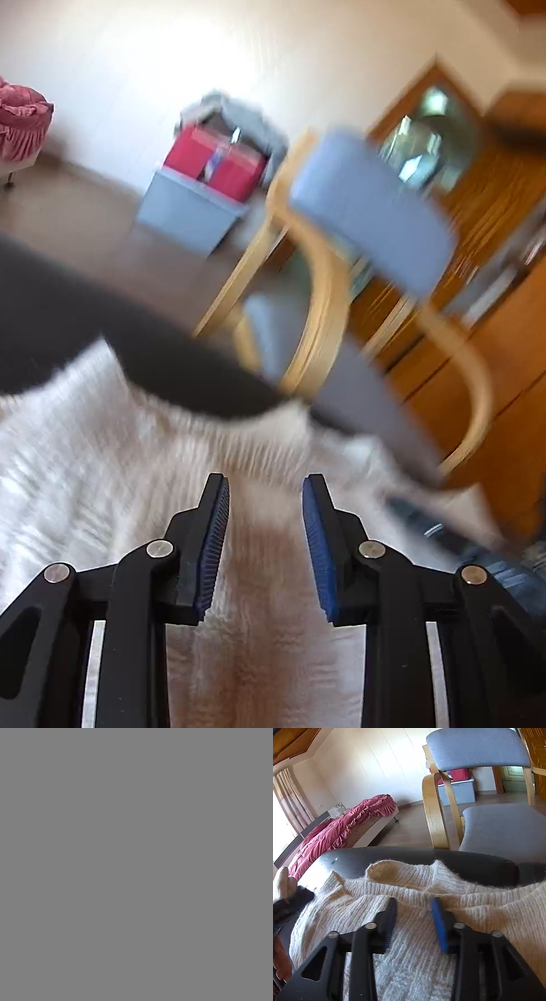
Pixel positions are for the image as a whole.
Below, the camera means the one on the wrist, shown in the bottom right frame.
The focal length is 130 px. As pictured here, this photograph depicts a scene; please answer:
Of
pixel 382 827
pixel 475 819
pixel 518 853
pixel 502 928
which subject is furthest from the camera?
pixel 382 827

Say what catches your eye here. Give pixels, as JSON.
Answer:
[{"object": "dark table", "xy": [395, 858]}, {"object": "cream knitted sweater", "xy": [416, 927]}]

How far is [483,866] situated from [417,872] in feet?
0.33

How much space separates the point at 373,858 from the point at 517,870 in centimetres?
29.9

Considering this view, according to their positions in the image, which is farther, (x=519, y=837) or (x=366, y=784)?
(x=366, y=784)

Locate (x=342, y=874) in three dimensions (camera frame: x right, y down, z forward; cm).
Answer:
(-18.7, 2.7, 32.6)

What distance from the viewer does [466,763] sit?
1.238ft

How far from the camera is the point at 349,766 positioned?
2084mm

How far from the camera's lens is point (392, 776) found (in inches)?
82.11

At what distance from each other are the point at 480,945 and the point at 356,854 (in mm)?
385

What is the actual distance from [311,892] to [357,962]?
16.5 centimetres

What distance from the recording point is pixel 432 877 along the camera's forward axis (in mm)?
174

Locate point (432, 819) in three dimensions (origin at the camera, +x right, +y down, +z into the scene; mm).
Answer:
(46, -92, 253)

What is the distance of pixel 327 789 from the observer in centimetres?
264.5

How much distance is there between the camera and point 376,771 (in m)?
2.09

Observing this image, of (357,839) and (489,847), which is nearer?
(489,847)

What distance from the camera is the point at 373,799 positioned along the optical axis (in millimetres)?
1630

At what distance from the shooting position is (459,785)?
4.791ft
